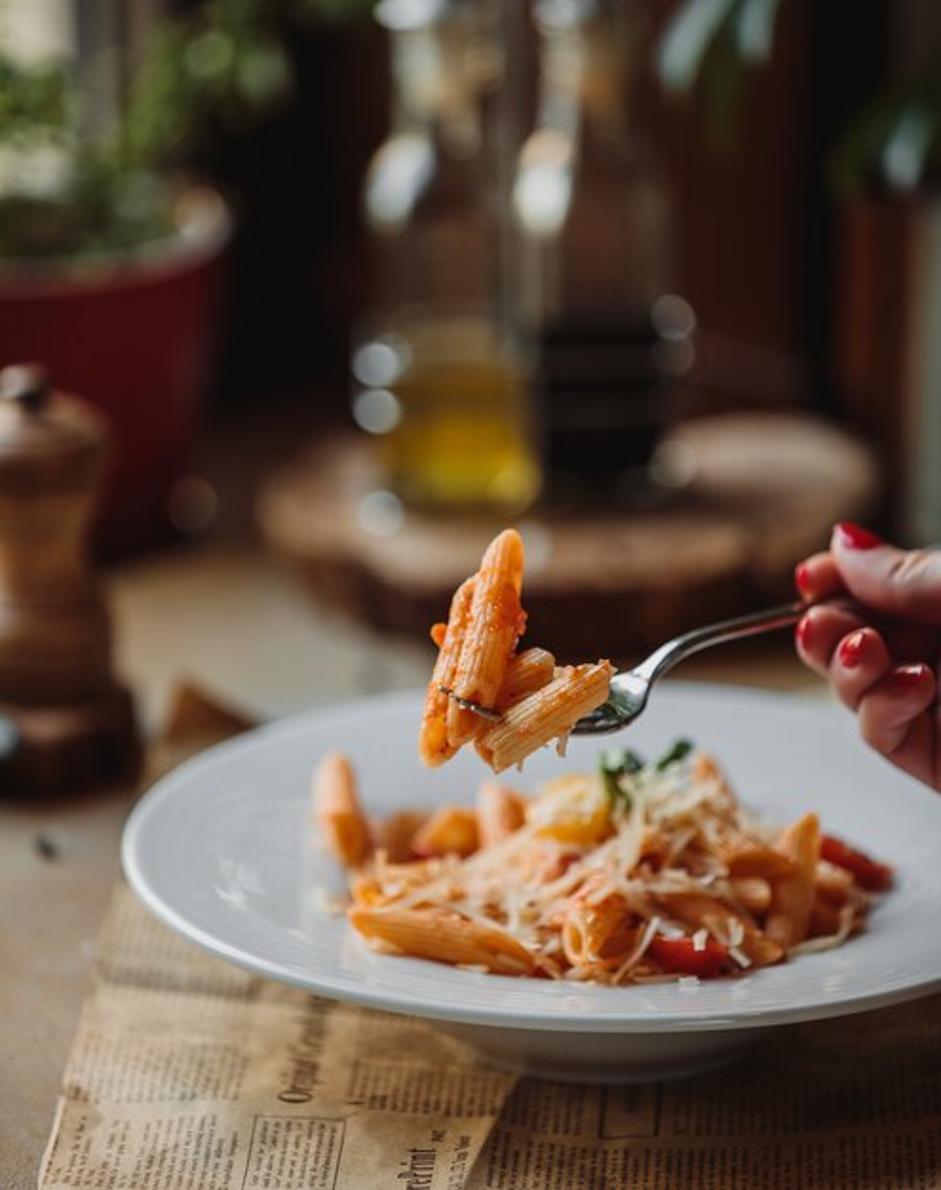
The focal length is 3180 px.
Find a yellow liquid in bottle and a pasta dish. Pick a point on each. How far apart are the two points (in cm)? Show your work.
Yellow liquid in bottle: pixel (460, 422), depth ≈ 145.2 cm
Pasta dish: pixel (599, 873), depth ≈ 95.2 cm
Gap across the image ≈ 16.8 cm
Depth gap = 145.2 − 95.2 = 50.0 cm
Distance = √(gap across the image² + depth gap²) = √(16.8² + 50.0²) = 52.7 cm
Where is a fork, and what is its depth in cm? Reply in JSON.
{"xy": [658, 664], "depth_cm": 96.0}
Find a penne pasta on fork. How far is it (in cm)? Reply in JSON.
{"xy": [500, 673], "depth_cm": 90.5}
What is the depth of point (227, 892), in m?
0.969
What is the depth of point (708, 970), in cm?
92.2
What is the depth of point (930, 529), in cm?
152.5
